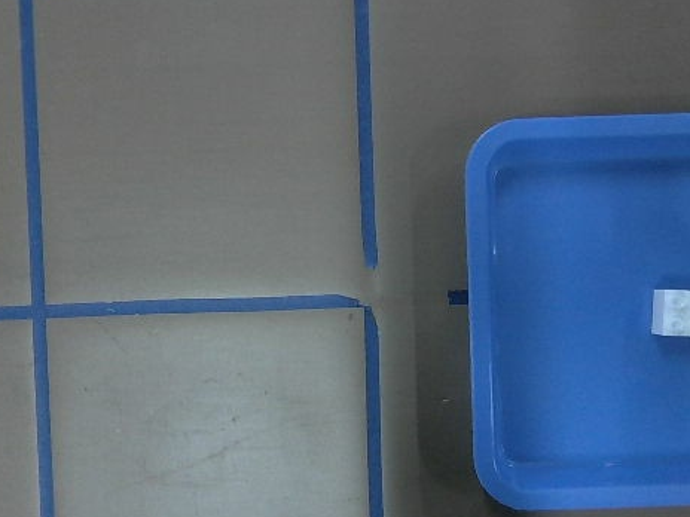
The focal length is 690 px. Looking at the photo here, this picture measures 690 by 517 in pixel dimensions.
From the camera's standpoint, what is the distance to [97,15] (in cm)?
51.1

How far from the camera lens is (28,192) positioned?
50.9 centimetres

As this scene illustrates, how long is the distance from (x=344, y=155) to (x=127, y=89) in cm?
16.4

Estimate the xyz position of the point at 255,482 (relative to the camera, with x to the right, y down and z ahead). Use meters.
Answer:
(-0.066, 0.163, 0.497)

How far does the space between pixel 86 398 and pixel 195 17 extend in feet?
0.943

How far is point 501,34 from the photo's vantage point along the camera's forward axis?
19.65 inches

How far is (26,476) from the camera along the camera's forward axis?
1.652 feet

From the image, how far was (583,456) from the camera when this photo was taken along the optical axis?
19.24 inches

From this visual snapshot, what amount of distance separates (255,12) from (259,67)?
39mm

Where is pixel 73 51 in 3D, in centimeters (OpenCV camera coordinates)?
(-19.5, -14.9, 51.1)

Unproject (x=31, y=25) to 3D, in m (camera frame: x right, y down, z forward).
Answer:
(-0.226, -0.168, 0.512)

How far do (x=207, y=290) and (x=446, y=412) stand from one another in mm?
195

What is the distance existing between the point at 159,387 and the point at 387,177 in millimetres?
225

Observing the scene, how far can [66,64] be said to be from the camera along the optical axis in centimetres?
51.1

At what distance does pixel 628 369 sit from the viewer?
1.602ft

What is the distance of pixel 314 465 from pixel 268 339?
0.098 meters

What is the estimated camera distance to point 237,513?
49.7 cm

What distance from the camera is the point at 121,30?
51.0 centimetres
